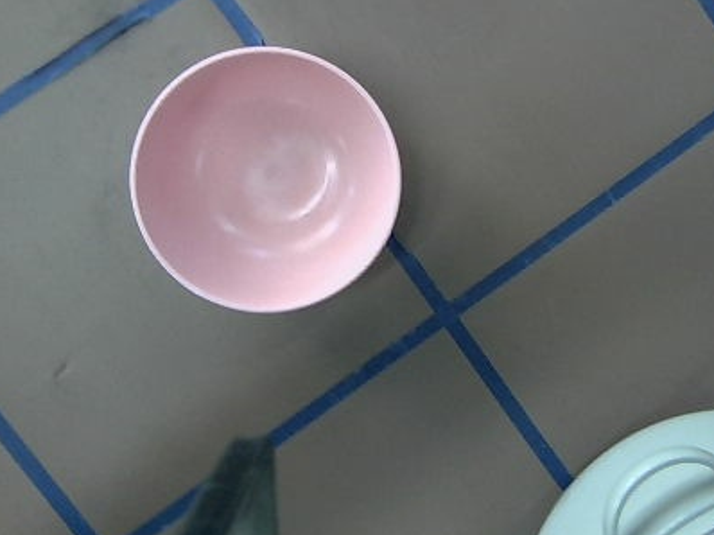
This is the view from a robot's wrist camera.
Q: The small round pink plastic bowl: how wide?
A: 136 millimeters
